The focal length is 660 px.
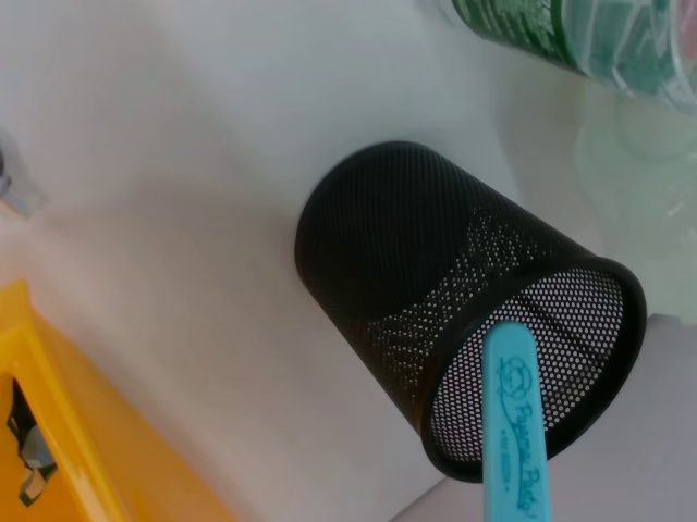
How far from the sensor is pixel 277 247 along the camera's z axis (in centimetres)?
25.8

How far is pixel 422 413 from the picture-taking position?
184 millimetres

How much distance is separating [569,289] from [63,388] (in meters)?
0.159

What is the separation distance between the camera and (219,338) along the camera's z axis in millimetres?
266

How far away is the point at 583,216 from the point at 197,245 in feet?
0.620

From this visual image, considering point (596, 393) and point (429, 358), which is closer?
point (429, 358)

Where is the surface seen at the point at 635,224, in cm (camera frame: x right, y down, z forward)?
(14.2, -1.9, 33.8)

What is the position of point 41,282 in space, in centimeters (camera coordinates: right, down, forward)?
(-10.5, 0.7, 22.3)

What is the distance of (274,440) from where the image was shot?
1.005 ft

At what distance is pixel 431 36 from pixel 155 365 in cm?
16.4

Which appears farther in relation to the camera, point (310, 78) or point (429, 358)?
point (310, 78)

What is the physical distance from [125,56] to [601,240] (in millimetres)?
243

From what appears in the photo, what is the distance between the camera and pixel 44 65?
0.194 meters

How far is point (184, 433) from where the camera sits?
281 mm

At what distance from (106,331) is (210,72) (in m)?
0.101

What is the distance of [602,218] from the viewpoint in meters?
0.329

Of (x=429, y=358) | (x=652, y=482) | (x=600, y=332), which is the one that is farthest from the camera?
(x=652, y=482)

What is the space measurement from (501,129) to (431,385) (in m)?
0.140

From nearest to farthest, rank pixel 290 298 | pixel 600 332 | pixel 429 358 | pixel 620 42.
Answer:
pixel 620 42
pixel 429 358
pixel 600 332
pixel 290 298

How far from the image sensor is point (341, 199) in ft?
0.793

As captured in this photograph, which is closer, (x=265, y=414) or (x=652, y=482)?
(x=265, y=414)

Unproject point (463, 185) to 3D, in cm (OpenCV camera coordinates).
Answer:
(3.7, -2.6, 22.6)

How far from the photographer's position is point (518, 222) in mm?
203
